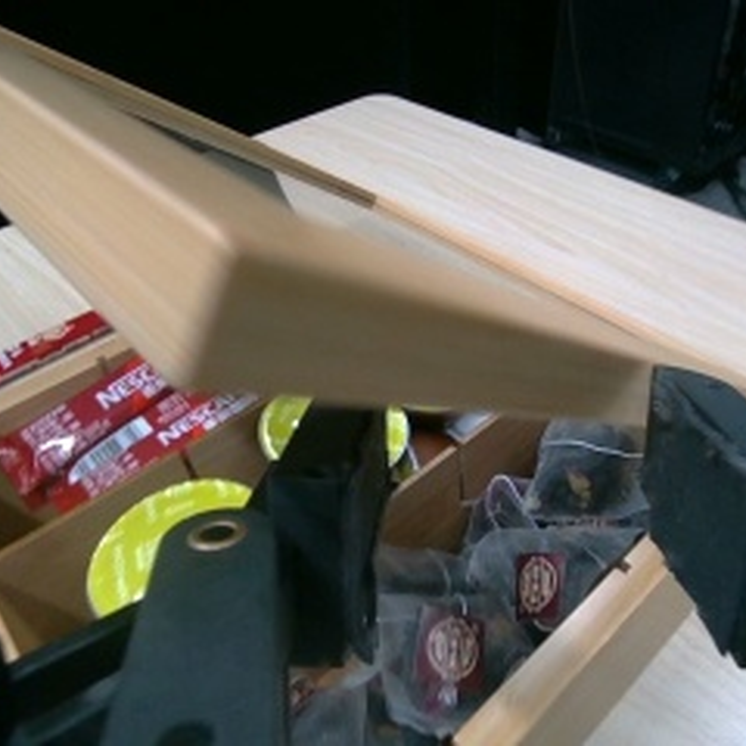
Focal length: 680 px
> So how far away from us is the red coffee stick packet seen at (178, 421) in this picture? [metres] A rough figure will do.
The z-distance from the camera to the red coffee stick packet seen at (178, 421) is 0.25 meters.
